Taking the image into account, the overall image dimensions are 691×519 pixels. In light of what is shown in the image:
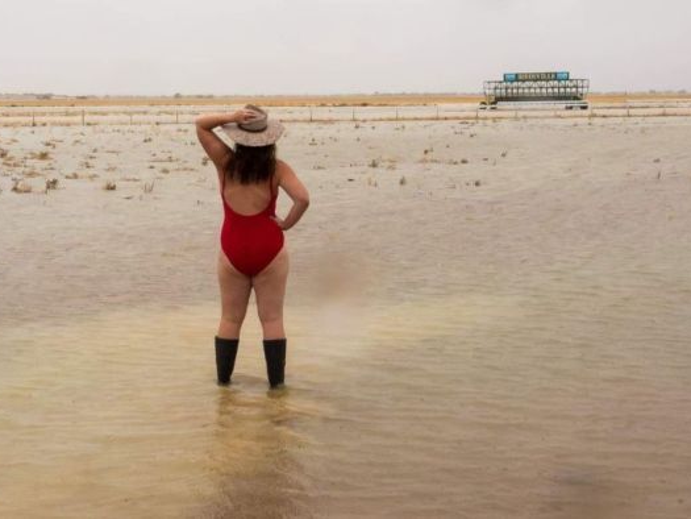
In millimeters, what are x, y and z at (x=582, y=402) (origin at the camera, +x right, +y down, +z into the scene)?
(1492, 899, 5679)

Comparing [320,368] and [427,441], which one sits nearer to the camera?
[427,441]

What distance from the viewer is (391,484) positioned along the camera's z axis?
177 inches

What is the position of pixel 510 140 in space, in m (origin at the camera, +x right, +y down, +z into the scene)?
(5.72, -4.14, 31.36)

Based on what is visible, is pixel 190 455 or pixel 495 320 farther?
pixel 495 320

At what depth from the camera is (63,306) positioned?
28.8ft

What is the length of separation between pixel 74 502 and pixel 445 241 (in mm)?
8431

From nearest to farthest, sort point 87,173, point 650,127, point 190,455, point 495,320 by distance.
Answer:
point 190,455 < point 495,320 < point 87,173 < point 650,127

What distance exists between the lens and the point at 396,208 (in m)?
15.3

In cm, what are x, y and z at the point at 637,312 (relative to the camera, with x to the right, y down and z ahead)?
(259, 47, 800)

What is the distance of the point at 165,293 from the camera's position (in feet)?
30.8

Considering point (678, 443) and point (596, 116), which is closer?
point (678, 443)

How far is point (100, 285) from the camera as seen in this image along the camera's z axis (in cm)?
976

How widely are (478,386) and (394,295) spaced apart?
3.10 meters

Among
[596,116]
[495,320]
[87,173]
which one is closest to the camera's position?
[495,320]

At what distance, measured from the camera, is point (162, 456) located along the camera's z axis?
16.0 ft

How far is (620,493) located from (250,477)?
1813 millimetres

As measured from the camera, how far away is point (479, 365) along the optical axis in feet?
21.5

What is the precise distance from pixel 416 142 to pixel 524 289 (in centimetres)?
2263

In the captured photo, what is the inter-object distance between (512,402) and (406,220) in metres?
8.50

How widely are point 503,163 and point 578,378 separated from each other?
17.6 m

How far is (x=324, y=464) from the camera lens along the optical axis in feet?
15.6

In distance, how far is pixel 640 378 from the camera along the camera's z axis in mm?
6133
